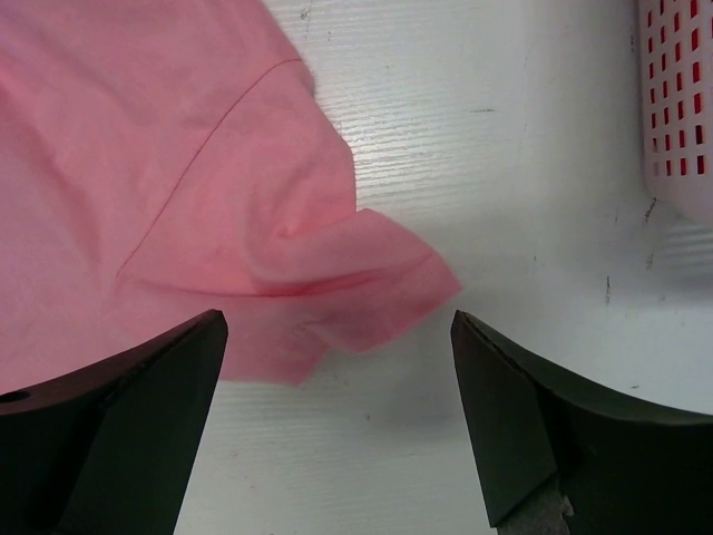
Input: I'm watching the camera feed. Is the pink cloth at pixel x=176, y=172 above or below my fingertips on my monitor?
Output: above
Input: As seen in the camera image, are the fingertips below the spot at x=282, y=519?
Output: no
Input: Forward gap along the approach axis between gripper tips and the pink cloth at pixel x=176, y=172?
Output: 9.3 cm
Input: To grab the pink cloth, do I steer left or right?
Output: left
